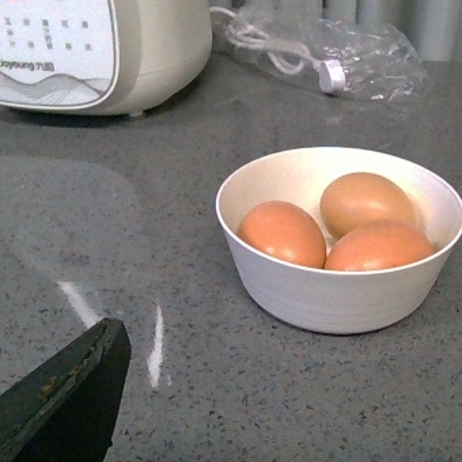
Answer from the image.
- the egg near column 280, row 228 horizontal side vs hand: Left.
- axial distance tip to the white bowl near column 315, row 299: 10cm.
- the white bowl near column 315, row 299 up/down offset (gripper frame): 7cm down.
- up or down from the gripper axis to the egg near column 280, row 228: Down.
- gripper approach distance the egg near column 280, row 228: 14cm.
